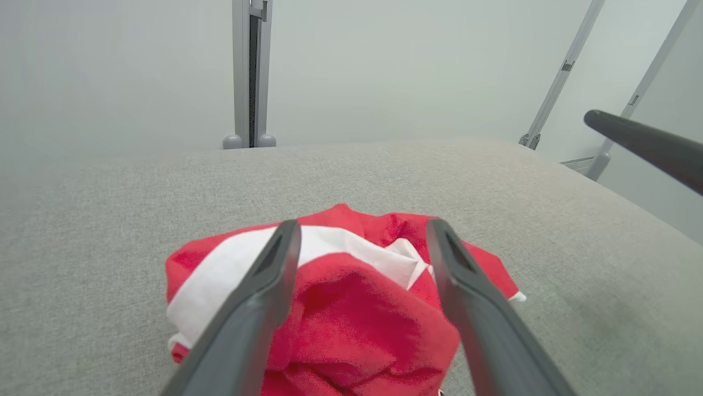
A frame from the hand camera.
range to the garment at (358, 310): 12.3 centimetres.
